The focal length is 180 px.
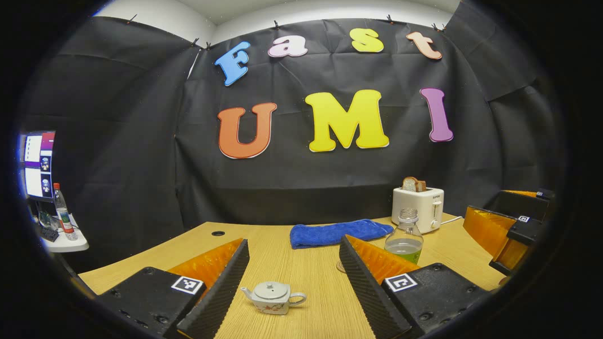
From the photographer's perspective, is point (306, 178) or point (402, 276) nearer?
point (402, 276)

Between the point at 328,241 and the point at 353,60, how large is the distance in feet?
3.062

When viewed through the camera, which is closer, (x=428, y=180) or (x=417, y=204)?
(x=417, y=204)

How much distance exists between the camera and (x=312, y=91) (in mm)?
774

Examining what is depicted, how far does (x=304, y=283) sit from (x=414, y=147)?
702 mm

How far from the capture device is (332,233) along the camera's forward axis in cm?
57.3

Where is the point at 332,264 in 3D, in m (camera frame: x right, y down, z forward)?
(0.083, 0.277, 0.404)

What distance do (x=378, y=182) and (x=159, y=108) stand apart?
1.200 m

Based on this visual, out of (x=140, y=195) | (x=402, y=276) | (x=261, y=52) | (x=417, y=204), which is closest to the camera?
(x=402, y=276)

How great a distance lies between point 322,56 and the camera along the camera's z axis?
2.550 ft

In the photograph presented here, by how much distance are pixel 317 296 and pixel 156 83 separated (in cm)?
128.2

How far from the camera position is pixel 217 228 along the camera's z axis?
2.250 feet

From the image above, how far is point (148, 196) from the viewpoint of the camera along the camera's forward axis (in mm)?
661

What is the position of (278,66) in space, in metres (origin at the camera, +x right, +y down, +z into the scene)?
(-0.119, -0.636, 0.828)

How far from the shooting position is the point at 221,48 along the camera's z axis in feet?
2.964

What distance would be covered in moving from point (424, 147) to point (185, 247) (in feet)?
3.349

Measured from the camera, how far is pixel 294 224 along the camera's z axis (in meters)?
0.757

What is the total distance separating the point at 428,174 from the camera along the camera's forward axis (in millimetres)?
653

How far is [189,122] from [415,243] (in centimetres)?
111.1

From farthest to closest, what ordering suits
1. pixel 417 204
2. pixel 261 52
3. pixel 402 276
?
pixel 261 52
pixel 417 204
pixel 402 276

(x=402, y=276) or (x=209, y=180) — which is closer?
(x=402, y=276)

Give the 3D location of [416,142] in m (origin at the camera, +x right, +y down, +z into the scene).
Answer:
(0.498, -0.129, 0.657)

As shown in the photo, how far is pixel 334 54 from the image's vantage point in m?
0.764
